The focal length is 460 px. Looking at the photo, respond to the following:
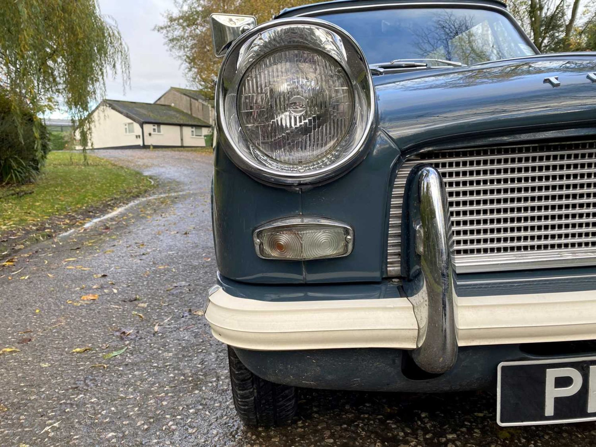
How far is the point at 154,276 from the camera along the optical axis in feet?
13.0

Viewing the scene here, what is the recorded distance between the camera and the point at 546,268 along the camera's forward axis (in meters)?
1.37

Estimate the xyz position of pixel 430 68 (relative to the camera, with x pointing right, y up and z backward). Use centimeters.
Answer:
(59, 69, -203)

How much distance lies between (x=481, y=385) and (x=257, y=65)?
3.68 ft

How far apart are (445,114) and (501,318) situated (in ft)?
1.90

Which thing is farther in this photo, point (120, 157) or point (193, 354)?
point (120, 157)

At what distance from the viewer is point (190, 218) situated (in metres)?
6.77

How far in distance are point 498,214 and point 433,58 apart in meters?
1.28

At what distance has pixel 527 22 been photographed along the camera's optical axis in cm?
1445

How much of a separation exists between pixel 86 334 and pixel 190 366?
870 mm

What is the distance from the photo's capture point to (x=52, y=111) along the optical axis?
9000 millimetres

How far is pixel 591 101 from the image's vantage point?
4.09 feet

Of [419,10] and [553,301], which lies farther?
[419,10]

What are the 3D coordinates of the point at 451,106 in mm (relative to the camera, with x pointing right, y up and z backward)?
(439, 333, -1304)

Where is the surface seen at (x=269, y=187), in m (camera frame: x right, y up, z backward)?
(-0.08, 0.10, -1.30)

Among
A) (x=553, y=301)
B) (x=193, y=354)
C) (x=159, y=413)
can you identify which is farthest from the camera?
(x=193, y=354)

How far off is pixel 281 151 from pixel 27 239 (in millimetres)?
5216

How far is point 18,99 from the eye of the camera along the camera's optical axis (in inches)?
298

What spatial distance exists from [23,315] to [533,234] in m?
3.18

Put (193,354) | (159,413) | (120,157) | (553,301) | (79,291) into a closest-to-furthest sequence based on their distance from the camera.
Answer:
1. (553,301)
2. (159,413)
3. (193,354)
4. (79,291)
5. (120,157)

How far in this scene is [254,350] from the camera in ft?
4.36

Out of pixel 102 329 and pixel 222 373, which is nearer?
pixel 222 373

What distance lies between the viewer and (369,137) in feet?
4.17
